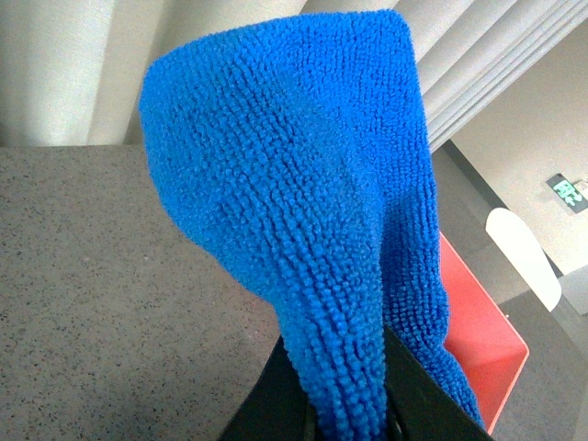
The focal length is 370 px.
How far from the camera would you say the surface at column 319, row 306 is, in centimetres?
It's about 6.8 cm away.

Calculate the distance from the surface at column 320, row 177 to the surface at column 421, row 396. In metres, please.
My estimate is 0.047 m.

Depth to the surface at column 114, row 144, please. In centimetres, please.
Around 45.7 cm.

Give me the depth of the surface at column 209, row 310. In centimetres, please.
38.8 cm from the camera.

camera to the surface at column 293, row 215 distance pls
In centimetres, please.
Its depth is about 7.4 cm.

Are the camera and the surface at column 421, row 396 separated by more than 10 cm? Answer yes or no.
No

